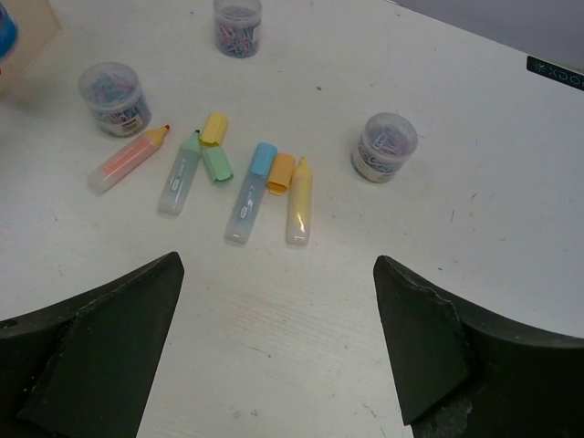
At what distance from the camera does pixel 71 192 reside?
1.192ft

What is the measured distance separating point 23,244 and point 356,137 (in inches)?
14.61

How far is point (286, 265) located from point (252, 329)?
0.072m

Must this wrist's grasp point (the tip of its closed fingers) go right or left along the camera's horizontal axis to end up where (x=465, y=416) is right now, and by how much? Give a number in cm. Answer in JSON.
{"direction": "right", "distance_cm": 4.3}

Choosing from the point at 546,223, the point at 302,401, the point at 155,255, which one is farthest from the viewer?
the point at 546,223

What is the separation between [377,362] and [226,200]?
22.1 centimetres

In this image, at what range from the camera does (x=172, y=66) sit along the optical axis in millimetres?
445

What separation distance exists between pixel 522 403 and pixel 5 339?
0.089m

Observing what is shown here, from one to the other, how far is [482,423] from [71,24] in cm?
57.8

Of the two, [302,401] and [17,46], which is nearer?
[302,401]

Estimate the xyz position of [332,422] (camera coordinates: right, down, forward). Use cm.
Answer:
(3.5, 17.4, 31.1)

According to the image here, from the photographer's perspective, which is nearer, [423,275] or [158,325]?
[158,325]

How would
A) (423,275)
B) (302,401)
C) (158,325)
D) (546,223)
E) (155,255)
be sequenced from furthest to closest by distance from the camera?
1. (546,223)
2. (423,275)
3. (155,255)
4. (302,401)
5. (158,325)

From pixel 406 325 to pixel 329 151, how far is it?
0.334 metres

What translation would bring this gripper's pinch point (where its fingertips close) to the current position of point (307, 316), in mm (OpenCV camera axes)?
(20, 72, 195)

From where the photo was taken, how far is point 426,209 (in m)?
0.409

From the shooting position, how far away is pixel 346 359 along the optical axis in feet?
1.094

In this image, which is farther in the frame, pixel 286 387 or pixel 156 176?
pixel 156 176

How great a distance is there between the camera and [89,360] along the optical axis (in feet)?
0.278

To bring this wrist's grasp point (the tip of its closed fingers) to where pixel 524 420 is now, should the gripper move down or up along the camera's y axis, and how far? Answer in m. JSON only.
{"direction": "down", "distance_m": 0.016}

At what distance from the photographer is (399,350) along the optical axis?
0.386ft

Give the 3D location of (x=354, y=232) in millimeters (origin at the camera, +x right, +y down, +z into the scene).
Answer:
(67, 8, 386)

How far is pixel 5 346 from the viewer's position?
60 mm

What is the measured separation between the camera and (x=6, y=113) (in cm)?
39.0

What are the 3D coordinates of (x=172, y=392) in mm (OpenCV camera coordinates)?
(-103, 145, 305)

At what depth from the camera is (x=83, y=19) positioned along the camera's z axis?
0.457 metres

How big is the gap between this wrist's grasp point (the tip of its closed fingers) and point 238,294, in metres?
0.207
